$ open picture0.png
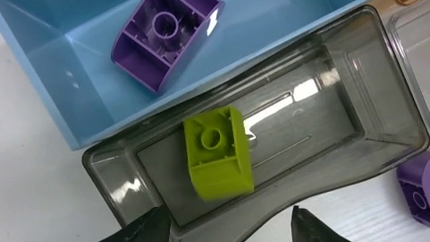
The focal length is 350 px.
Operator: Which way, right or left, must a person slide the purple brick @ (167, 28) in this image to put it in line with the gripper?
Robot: right
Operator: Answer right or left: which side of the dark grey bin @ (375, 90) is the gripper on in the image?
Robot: left
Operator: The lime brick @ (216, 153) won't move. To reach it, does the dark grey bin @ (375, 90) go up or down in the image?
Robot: down
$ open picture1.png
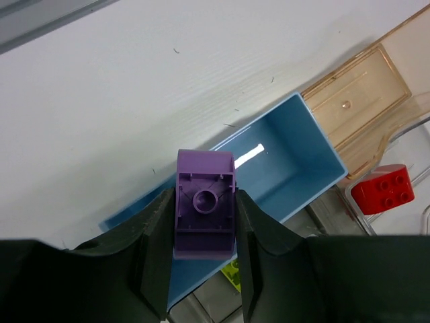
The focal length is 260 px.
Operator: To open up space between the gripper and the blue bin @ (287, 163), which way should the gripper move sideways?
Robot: left
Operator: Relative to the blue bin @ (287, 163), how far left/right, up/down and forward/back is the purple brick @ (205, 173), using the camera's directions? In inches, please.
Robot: left by 3.0 inches, down by 0.2 inches and back by 4.8 inches
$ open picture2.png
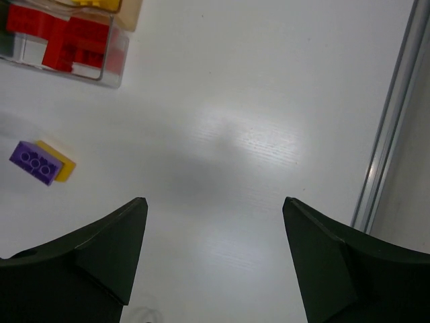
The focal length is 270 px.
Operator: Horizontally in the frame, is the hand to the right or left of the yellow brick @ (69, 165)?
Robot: right
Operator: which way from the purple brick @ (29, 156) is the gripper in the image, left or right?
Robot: right
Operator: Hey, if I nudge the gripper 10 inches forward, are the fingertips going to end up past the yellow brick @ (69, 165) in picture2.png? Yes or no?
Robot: yes
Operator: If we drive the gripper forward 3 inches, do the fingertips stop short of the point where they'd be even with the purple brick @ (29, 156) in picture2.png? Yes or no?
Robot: yes
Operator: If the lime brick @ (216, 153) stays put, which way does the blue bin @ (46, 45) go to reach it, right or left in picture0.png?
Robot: right
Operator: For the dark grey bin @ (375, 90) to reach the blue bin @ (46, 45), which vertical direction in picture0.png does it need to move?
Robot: up
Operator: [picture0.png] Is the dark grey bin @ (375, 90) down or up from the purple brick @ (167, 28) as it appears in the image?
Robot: down
